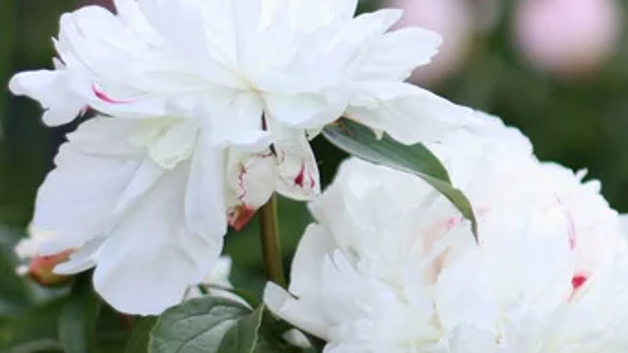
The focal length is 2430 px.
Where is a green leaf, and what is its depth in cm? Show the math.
Location: (399, 160)
Edges: (327, 125), (476, 219)
Apparent size = √((476 - 327)² + (219 - 125)²) = 176 px
Physical size ≈ 6.1 cm
Depth = focal length · physical size / apparent size = 2430 · 6.1 / 176 = 84.2 cm
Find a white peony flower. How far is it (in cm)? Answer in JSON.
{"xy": [210, 105], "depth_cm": 83.0}
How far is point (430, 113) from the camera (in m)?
0.85
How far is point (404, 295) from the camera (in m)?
0.85
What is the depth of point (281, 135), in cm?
82.9
